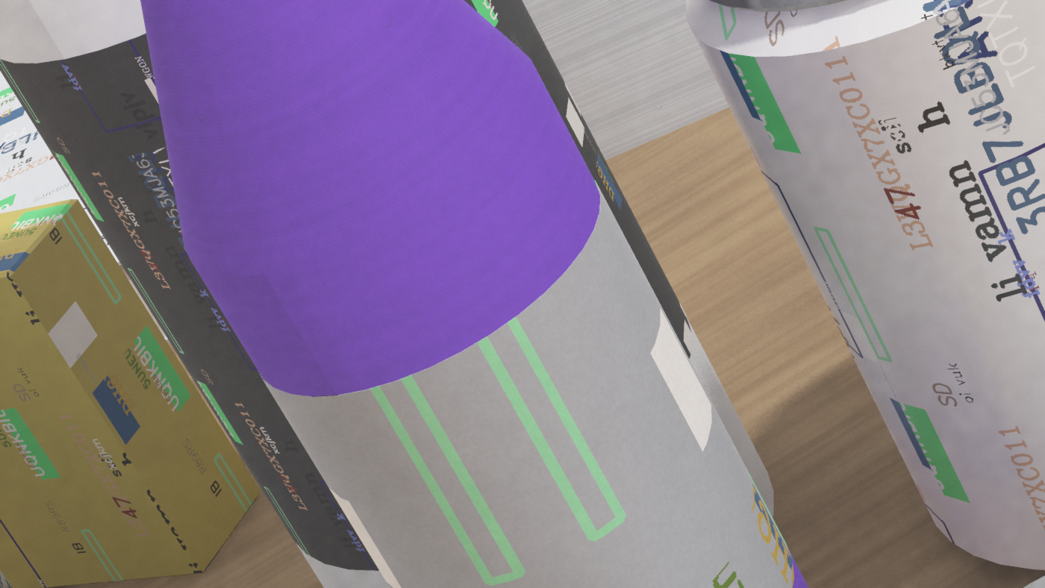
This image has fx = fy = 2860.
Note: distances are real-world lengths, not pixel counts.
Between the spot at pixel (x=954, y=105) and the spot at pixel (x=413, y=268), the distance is 0.094 m.
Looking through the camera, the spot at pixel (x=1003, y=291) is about 0.463 m away.
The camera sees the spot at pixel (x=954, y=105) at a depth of 0.446 m.
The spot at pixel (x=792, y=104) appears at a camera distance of 0.458 m.
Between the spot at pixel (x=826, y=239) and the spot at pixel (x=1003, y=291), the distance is 0.032 m.
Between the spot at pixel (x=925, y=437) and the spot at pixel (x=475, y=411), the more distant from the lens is the spot at pixel (x=925, y=437).
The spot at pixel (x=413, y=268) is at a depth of 0.410 m.
